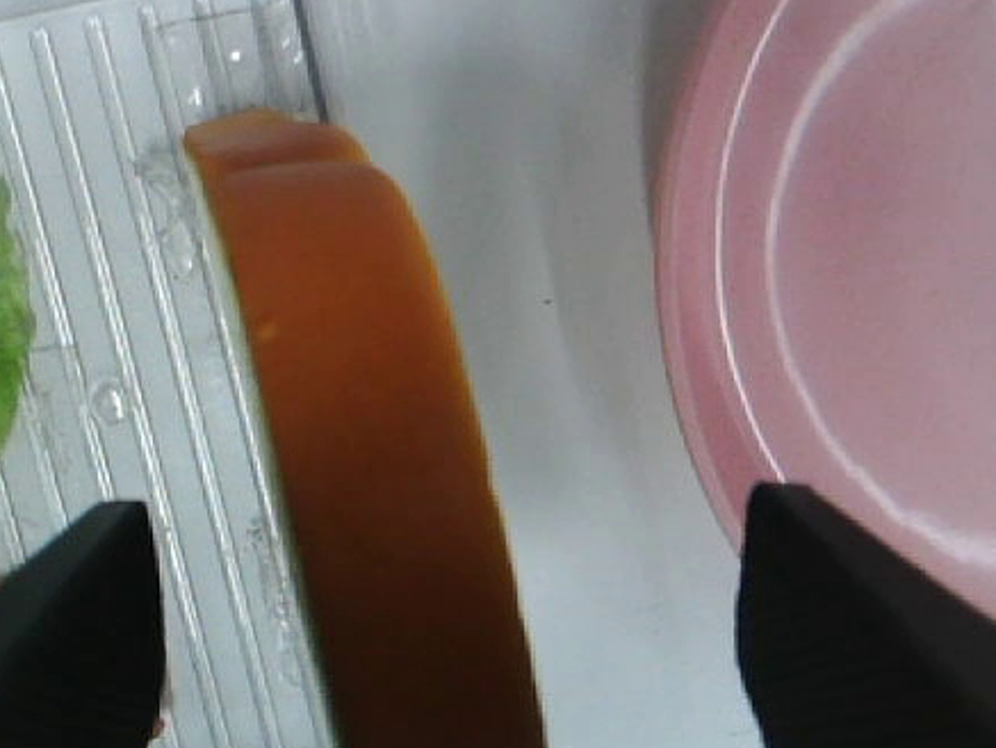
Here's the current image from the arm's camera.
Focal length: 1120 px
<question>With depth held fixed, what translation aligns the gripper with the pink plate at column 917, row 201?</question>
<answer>9.3 centimeters right / 0.9 centimeters up</answer>
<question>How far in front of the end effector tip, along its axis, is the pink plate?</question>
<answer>10.5 centimeters</answer>
